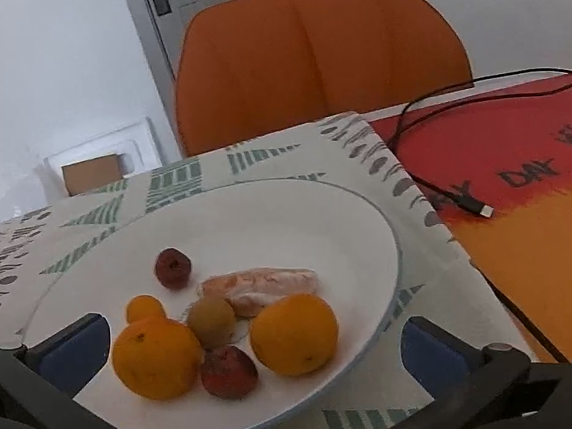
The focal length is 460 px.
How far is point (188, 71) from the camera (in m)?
0.67
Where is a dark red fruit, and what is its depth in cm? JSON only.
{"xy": [227, 375], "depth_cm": 18.8}
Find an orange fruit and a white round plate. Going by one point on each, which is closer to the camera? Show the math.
Orange fruit: at (295, 333), depth ~ 18.2 cm
White round plate: at (316, 226), depth ~ 26.3 cm
Compare the depths: 18.2 < 26.3
Closer to the camera: orange fruit
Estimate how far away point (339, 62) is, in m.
0.71
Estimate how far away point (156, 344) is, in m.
0.19
